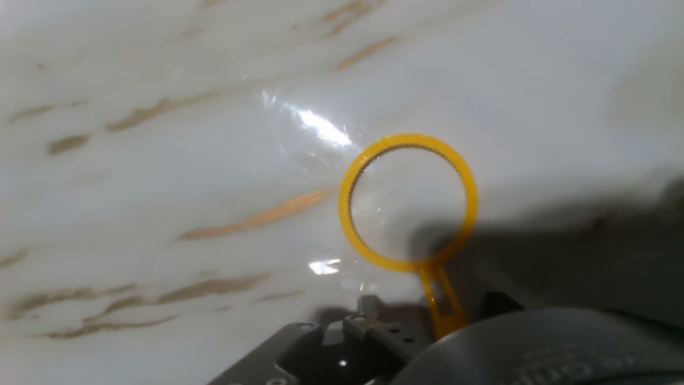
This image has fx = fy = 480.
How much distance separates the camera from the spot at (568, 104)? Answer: 20.9 centimeters
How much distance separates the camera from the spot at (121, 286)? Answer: 21.6 centimeters
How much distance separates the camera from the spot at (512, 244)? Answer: 21.0 centimeters
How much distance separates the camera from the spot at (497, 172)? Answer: 21.0 centimeters
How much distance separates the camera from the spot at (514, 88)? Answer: 21.0 centimeters
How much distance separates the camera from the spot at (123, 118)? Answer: 21.6 centimeters
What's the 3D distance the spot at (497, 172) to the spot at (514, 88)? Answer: 3.7 centimeters
